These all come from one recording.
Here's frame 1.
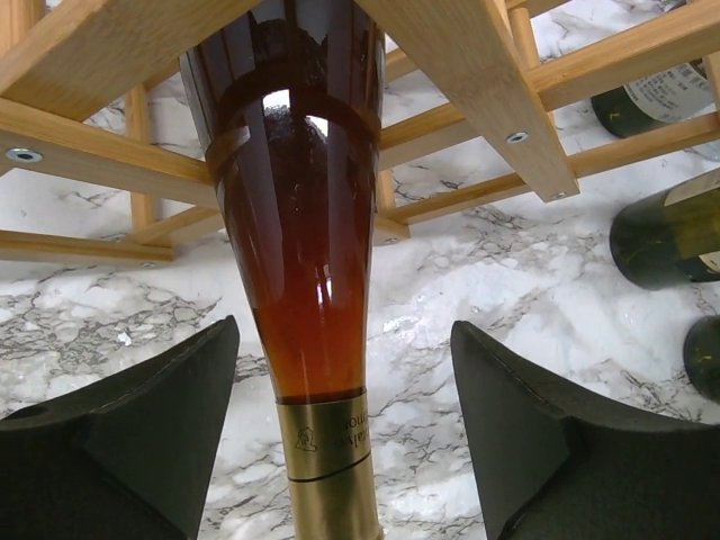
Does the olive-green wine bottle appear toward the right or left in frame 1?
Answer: right
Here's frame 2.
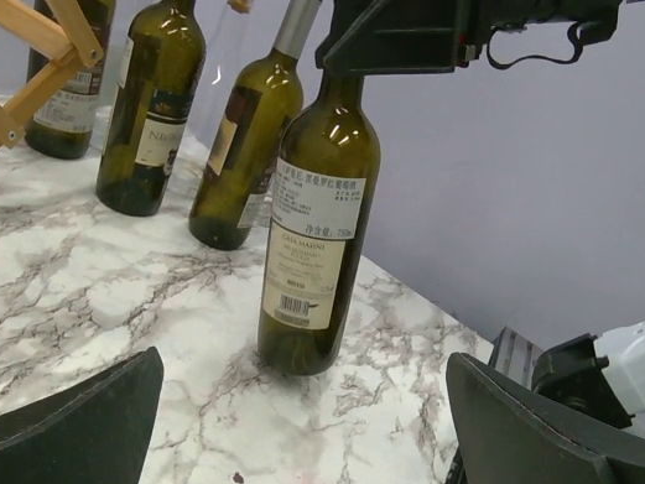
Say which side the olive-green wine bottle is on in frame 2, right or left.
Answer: left
